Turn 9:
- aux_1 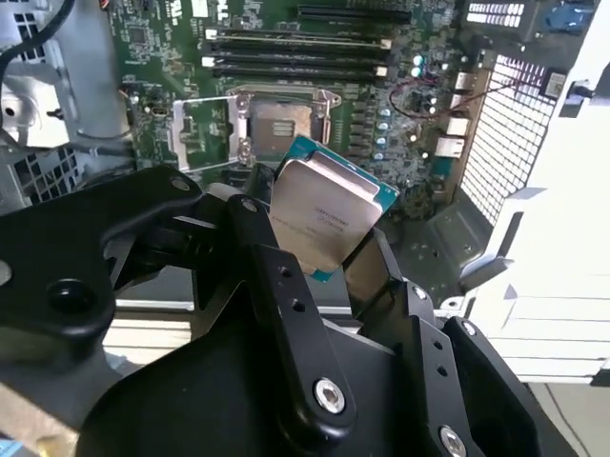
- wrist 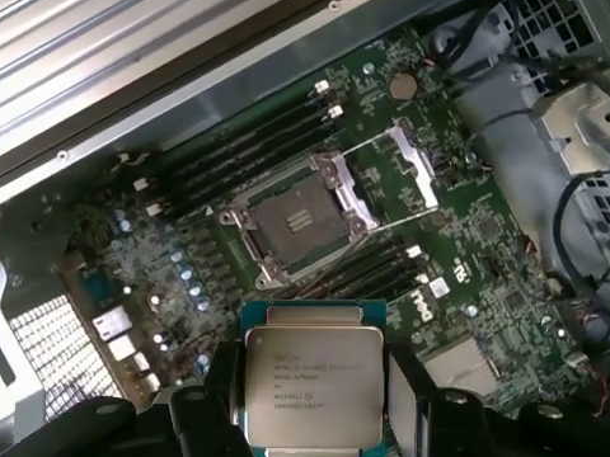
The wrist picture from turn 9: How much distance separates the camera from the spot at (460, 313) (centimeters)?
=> 38.6 cm.
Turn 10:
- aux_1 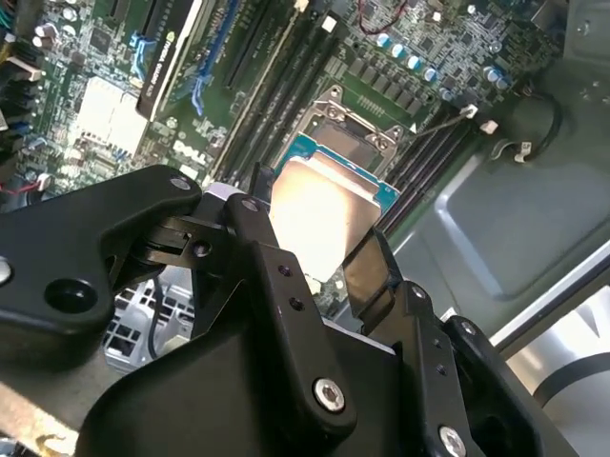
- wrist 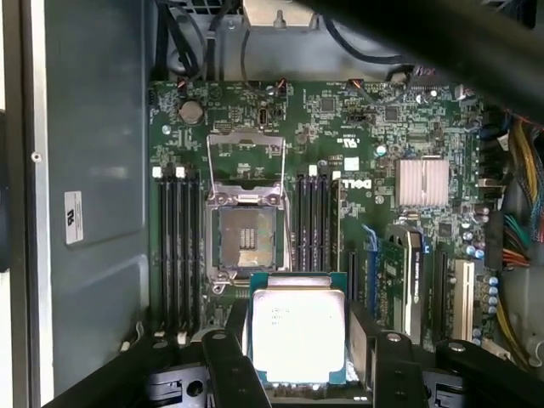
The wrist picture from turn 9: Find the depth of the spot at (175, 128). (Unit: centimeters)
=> 32.6 cm.
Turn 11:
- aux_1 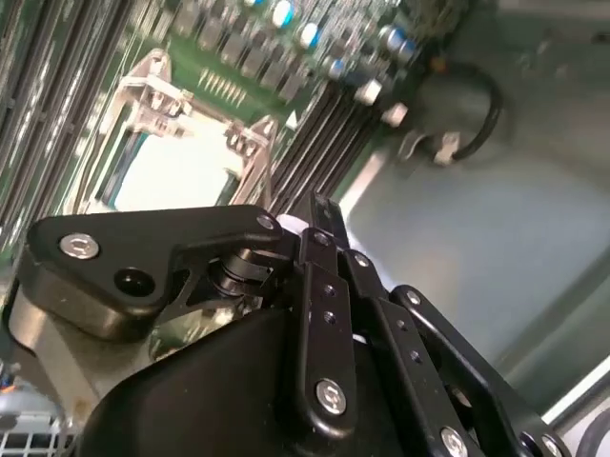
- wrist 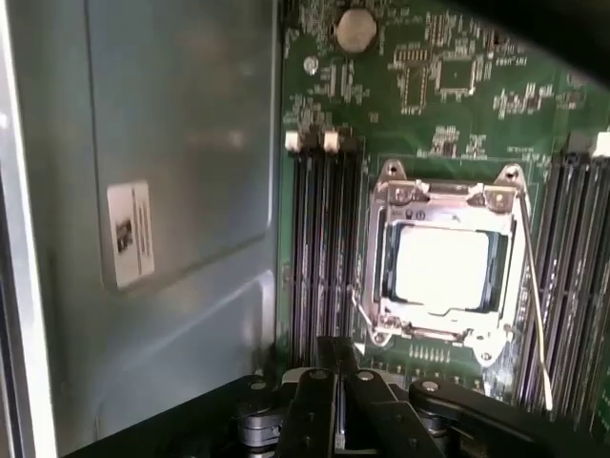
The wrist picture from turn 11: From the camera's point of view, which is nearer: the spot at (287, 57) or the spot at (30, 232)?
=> The spot at (30, 232).
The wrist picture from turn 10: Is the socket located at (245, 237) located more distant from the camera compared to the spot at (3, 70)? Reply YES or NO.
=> YES.
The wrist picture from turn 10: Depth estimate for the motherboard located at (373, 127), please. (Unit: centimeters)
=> 30.4 cm.
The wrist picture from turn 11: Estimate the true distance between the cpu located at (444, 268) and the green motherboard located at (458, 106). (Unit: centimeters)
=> 7.9 cm.
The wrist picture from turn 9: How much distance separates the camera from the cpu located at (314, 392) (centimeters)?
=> 15.5 cm.
